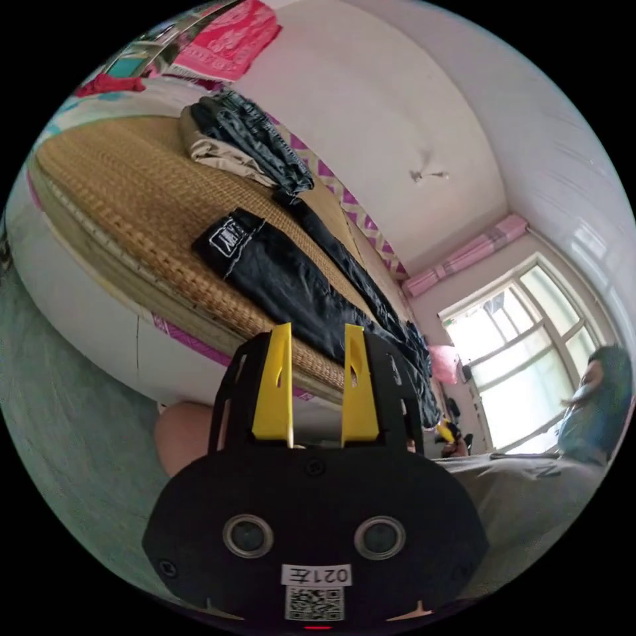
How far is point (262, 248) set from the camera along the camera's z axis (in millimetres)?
267

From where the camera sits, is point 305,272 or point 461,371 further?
point 461,371

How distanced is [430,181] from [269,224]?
8.149 ft

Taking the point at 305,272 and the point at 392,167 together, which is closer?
the point at 305,272

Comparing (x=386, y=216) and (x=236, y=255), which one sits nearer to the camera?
(x=236, y=255)

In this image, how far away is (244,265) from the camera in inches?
8.34

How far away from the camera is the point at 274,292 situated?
0.797ft

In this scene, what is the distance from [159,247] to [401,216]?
8.337 ft

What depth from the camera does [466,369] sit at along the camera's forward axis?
63.83 inches

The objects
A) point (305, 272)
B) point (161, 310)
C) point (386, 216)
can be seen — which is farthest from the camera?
point (386, 216)

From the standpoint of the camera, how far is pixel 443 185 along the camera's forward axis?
1.626 m

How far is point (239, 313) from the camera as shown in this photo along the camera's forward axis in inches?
7.28

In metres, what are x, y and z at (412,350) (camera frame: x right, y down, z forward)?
(0.383, 0.111, 0.715)

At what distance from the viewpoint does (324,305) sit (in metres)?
0.353

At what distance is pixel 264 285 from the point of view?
0.229m

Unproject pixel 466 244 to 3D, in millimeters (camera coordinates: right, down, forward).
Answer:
(2190, -1171, 2128)

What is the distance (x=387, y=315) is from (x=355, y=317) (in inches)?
12.33

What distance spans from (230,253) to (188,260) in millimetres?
49

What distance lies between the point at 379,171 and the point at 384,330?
2051 millimetres

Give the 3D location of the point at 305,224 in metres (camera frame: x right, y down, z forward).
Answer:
(-0.041, -0.269, 0.466)

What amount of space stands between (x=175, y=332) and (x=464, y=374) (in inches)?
91.10

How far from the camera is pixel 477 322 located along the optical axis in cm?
180.6

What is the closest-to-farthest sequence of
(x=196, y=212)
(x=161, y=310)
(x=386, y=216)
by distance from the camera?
(x=161, y=310) < (x=196, y=212) < (x=386, y=216)
